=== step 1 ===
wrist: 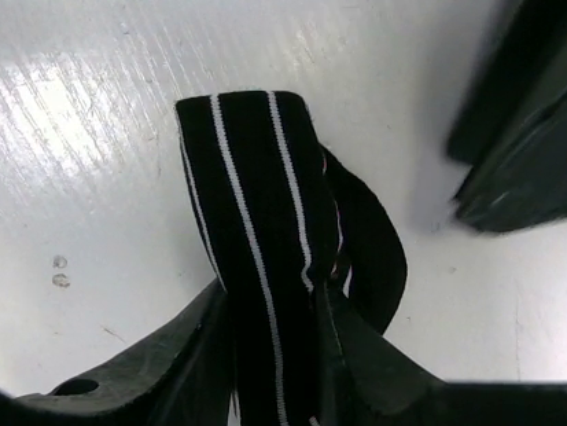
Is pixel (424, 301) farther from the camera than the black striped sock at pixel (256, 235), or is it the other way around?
pixel (424, 301)
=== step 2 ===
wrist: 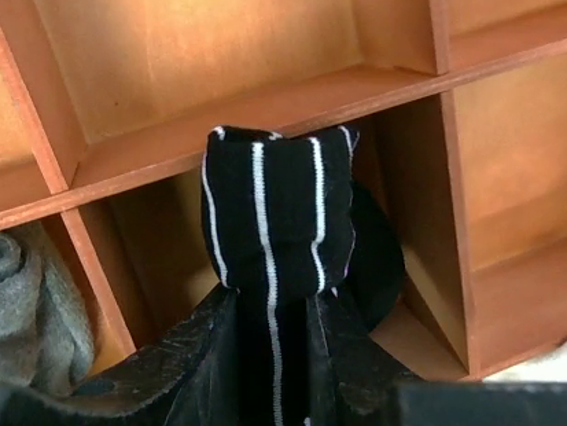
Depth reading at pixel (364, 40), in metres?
That's 0.15 m.
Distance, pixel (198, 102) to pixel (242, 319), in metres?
My estimate is 0.07 m.
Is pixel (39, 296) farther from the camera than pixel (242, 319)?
yes
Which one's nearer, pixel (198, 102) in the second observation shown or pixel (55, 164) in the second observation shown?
That's pixel (55, 164) in the second observation shown.
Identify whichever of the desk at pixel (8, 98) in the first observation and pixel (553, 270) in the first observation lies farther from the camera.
Pixel (553, 270) in the first observation.
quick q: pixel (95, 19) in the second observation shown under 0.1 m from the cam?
no
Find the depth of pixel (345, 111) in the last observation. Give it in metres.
Maybe 0.11 m.
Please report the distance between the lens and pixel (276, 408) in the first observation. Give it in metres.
The camera is 0.14 m from pixel (276, 408) in the first observation.
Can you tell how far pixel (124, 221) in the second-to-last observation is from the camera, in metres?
It's roughly 0.15 m from the lens.
